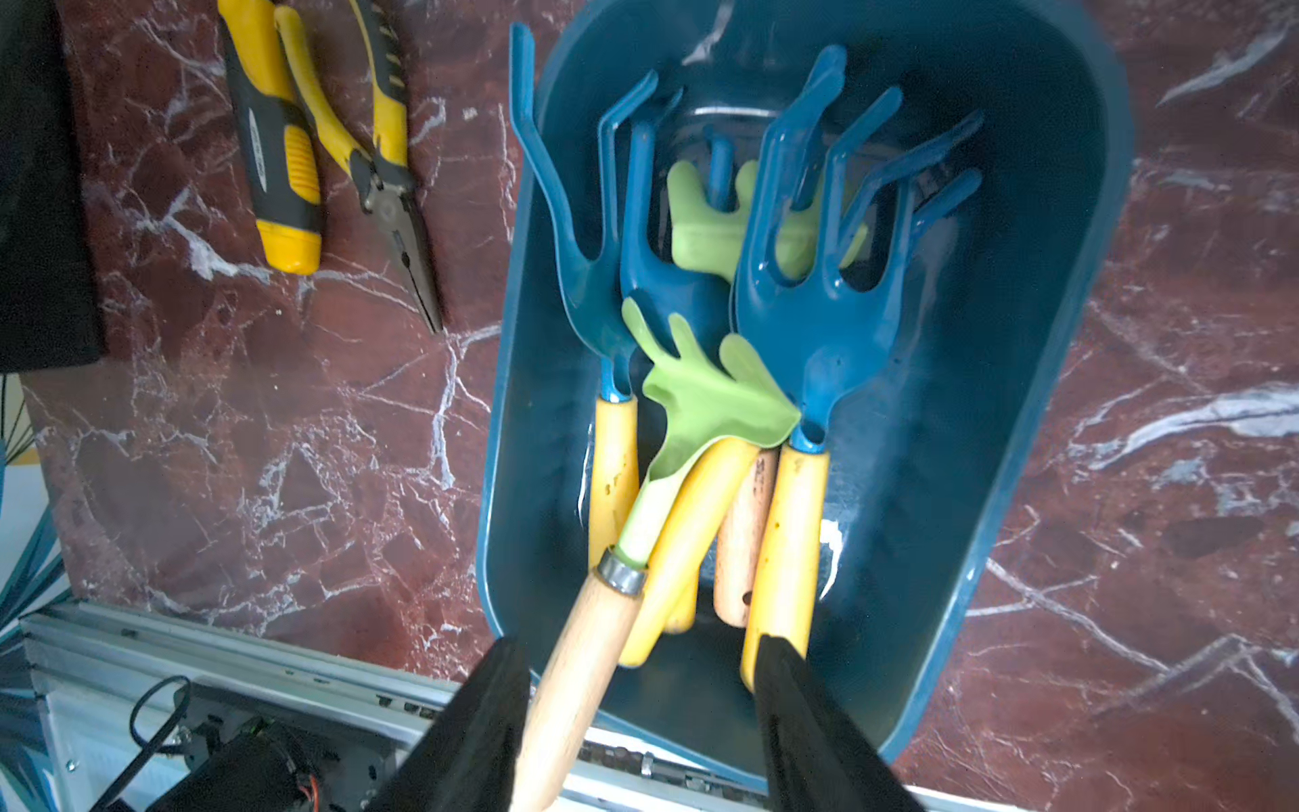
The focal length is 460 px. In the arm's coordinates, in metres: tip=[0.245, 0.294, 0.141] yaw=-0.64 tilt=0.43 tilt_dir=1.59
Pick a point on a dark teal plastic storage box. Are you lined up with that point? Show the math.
Dark teal plastic storage box: pixel (931, 432)
Going straight down, the gripper lands at: (699, 512)
Gap right in the picture: about 0.084 m
Gap up in the picture: about 0.029 m
Picture right, in the arm's axes = (cos(yaw), sin(yaw)) = (cos(-0.64), sin(-0.64)) = (0.802, -0.597)
Picture up, in the arm's axes = (-sin(yaw), cos(yaw)) = (0.597, 0.802)
Move = gap right * picture right + gap up * picture up = 0.084 * (0.802, -0.597) + 0.029 * (0.597, 0.802) = (0.085, -0.027) m
Target = tip + move = (0.245, 0.294) + (0.085, -0.027) = (0.330, 0.267) m
Distance to move = sqrt(0.085^2 + (-0.027)^2) = 0.089 m
Lined up (within 0.02 m)? 0.089 >= 0.02, so no
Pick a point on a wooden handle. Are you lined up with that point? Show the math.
Wooden handle: pixel (746, 517)
Going straight down, the gripper lands at: (699, 512)
Gap right in the picture: about 0.017 m
Gap up in the picture: about -0.008 m
Picture right, in the arm's axes = (cos(yaw), sin(yaw)) = (cos(-0.64), sin(-0.64)) = (0.802, -0.597)
Picture up, in the arm's axes = (-sin(yaw), cos(yaw)) = (0.597, 0.802)
Move = gap right * picture right + gap up * picture up = 0.017 * (0.802, -0.597) + (-0.008) * (0.597, 0.802) = (0.009, -0.017) m
Target = tip + move = (0.245, 0.294) + (0.009, -0.017) = (0.254, 0.277) m
Distance to move = sqrt(0.009^2 + (-0.017)^2) = 0.019 m
Lined up (within 0.02 m)? 0.019 < 0.02, so yes
